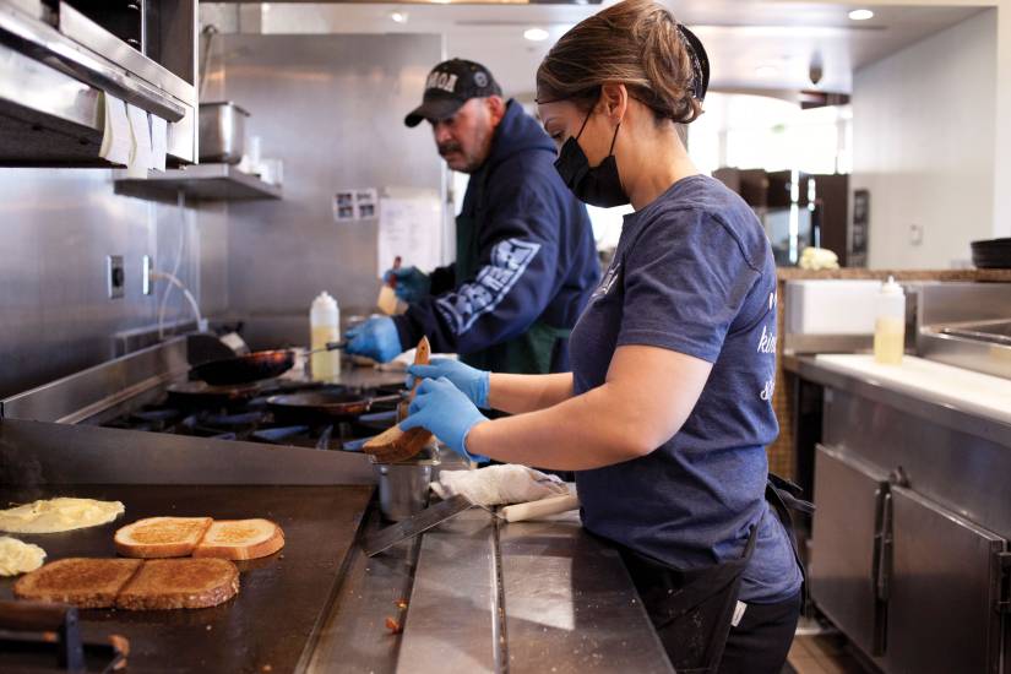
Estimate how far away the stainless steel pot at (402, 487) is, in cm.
161.2
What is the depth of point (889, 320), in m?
3.301
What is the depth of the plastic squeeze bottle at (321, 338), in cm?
348.4
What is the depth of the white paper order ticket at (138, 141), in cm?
141.0
